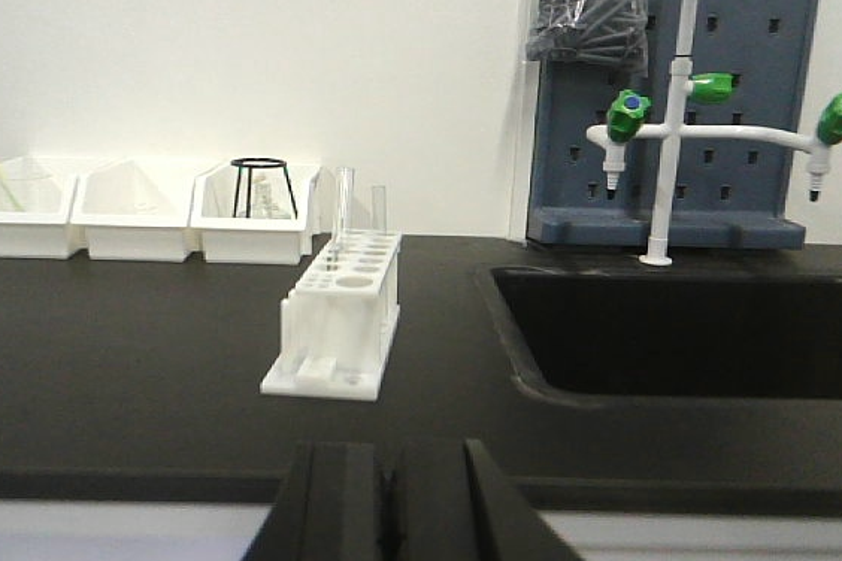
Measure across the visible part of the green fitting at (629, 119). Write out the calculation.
Actual size: about 3.9 cm
Edges: (609, 109), (641, 125)
Apparent size = sqrt((641 - 609)^2 + (125 - 109)^2) = 36 px
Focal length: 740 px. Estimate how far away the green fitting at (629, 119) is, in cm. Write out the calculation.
Depth = focal length * actual size / apparent size = 740 * 3.9 / 36 = 80.2 cm
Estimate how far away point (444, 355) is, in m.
0.712
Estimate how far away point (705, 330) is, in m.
1.033
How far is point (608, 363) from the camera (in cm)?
105.0
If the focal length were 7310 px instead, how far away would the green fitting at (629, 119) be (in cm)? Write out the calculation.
Depth = focal length * actual size / apparent size = 7310 * 3.9 / 36 = 791.9 cm
